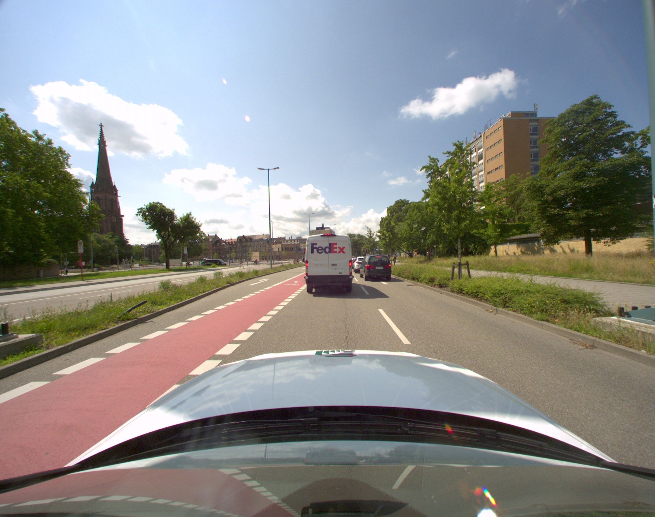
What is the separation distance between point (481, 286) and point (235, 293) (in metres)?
9.47

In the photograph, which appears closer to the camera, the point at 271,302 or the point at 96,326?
the point at 96,326

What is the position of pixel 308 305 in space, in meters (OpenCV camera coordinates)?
(-0.77, 1.56, 8.09)

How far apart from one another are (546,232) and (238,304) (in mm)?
22759

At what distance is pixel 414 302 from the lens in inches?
325

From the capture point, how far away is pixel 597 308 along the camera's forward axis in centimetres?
583

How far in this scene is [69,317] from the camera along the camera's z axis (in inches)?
201

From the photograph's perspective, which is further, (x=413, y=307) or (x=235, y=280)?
(x=235, y=280)

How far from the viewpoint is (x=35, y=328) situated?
4.93 meters

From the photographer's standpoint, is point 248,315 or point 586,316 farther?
point 248,315

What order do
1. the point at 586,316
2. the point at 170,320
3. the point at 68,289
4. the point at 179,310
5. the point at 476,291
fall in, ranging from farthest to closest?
the point at 68,289 → the point at 476,291 → the point at 179,310 → the point at 170,320 → the point at 586,316

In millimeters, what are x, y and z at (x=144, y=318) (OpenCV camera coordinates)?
(-4691, 1506, 6123)

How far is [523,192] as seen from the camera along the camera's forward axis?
18.7m

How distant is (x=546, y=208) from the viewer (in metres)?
18.4

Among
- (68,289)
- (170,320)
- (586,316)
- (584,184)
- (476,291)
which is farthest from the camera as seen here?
(68,289)

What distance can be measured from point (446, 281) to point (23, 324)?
13.4 metres

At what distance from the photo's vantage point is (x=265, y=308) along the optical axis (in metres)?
7.54

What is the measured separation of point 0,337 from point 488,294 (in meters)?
10.3

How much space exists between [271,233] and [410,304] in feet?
79.1

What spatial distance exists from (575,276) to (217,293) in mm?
16450

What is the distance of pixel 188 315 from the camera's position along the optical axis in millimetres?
6674

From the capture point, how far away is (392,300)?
8.58 meters

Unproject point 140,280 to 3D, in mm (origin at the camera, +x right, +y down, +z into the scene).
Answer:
(-19155, 2265, 24497)
